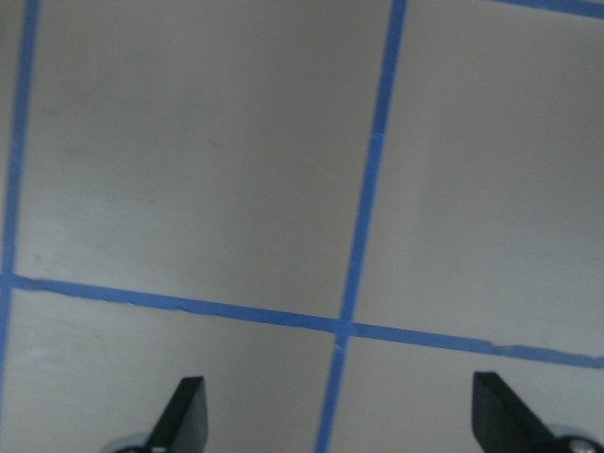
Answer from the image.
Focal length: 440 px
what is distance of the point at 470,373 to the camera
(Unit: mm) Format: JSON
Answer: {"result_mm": 319}
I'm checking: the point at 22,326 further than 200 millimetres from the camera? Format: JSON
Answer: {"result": true}
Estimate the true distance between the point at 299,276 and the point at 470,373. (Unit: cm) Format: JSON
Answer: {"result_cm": 14.4}
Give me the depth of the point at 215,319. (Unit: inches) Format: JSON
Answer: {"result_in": 12.2}
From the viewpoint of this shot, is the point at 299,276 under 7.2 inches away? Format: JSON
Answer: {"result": false}
